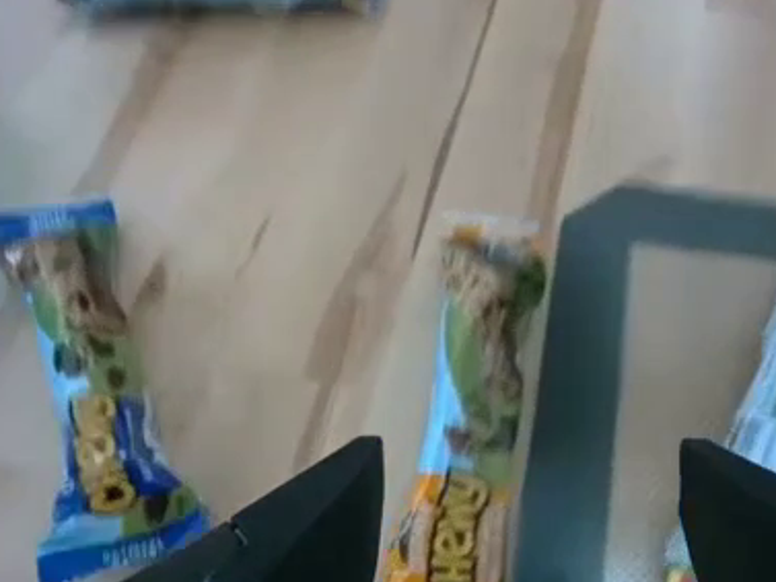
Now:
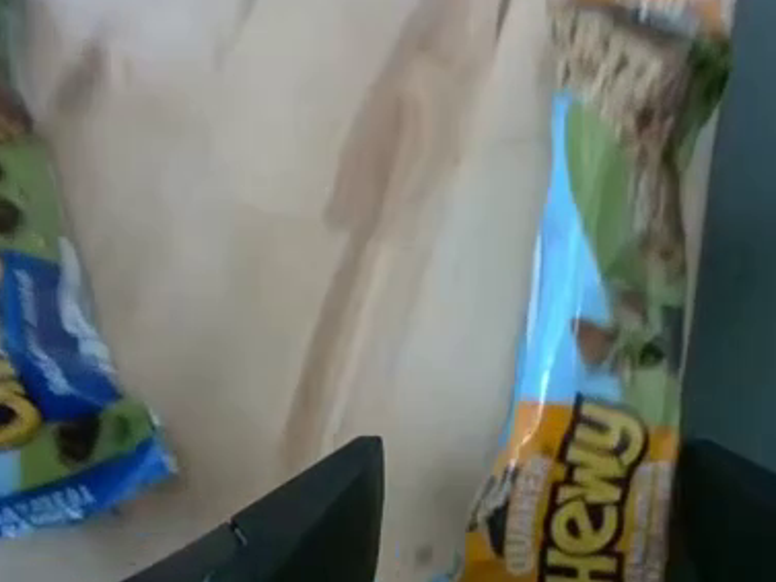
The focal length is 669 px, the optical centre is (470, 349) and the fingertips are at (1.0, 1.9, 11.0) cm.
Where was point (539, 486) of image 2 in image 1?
[426, 520]
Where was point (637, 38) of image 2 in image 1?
[486, 264]
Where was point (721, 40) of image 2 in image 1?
[539, 261]
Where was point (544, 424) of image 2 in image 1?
[429, 486]
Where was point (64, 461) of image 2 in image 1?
[148, 522]
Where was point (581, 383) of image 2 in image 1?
[450, 462]
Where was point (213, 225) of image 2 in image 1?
[234, 379]
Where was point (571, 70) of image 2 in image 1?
[449, 283]
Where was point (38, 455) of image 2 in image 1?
[133, 518]
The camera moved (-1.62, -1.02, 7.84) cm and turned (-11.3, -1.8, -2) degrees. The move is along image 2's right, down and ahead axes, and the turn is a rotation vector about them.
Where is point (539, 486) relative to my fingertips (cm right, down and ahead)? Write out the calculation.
In image 1: (426, 520)
Lens distortion: small
With the camera's turn undone = (426, 520) rotated by (11.3, 1.8, 2) degrees = (445, 383)
Shift in y = 383 - 486 = -103 px
Pixels from centre = 383 - 349 = 34 px
Depth = (focal length × move down - pixels from centre × move ahead) / shift = (669 × (-1.02) - 34 × 7.84) / (-103) = (-682.38 - 266.56) / (-103) = -948.94 / (-103) = 9.2 cm
Right of the camera = (x - centre x) × depth / focal length = (539 - 470) × 9.2 / 669 = 0.9 cm
Down from the camera = (y - centre y) × depth / focal length = (486 - 349) × 9.2 / 669 = 1.9 cm
Offset = (right, down, depth) - fingertips = (0.9, 1.9, 9.2) - (1.0, 1.9, 11.0) = (-0.1, 0.0, -1.8) cm
Between the fingers? yes
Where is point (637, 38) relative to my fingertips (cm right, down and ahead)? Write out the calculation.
In image 1: (486, 264)
Lens distortion: small
With the camera's turn undone = (486, 264) rotated by (11.3, 1.8, 2) degrees = (514, 125)
Shift in x = 514 - 637 = -123 px
Pixels from centre = 514 - 470 = 44 px
Depth = (focal length × move right - pixels from centre × move ahead) / shift = (669 × (-1.62) - 44 × 7.84) / (-123) = (-1083.78 - 344.96) / (-123) = -1428.74 / (-123) = 11.6 cm
Right of the camera = (x - centre x) × depth / focal length = (637 - 470) × 11.6 / 669 = 2.9 cm
Down from the camera = (y - centre y) × depth / focal length = (38 - 349) × 11.6 / 669 = -5.4 cm
Offset = (right, down, depth) - fingertips = (2.9, -5.4, 11.6) - (1.0, 1.9, 11.0) = (1.9, -7.3, 0.6) cm
Between the fingers? no
